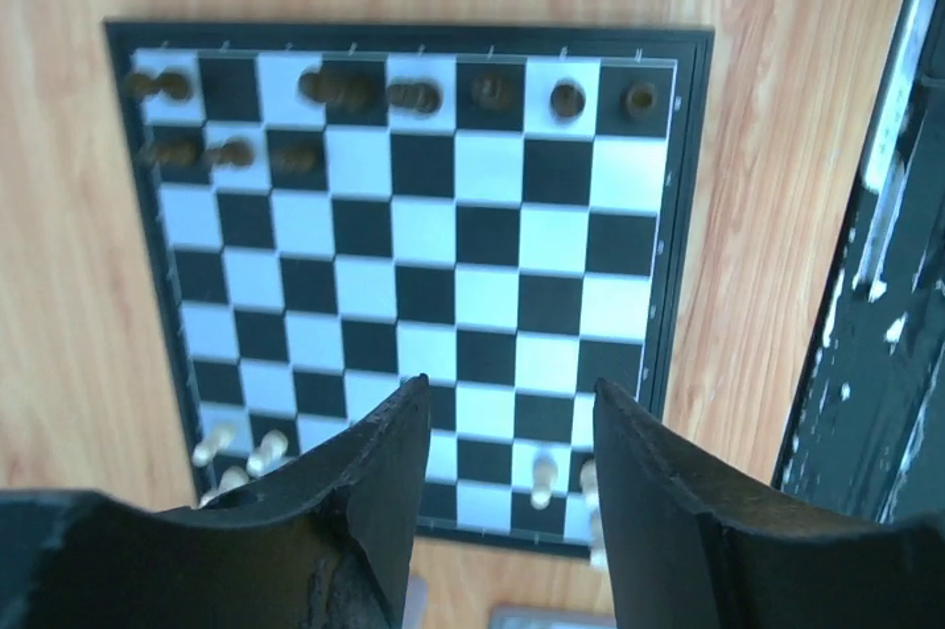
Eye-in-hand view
How far should the end effector advance along its axis to be level with the board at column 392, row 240?
A. 3.9 inches
B. 6.1 inches
B
How far apart sideways are the gripper tips and the dark brown pawn at column 232, row 154, and in what direction?
A. 6.0 inches right
B. 6.0 inches left
B
The board is to the right of the end effector, true?
A. No
B. Yes
A
What's the approach distance from the fingertips to the dark brown pawn at column 232, row 154?
A. 3.4 inches
B. 7.1 inches
B
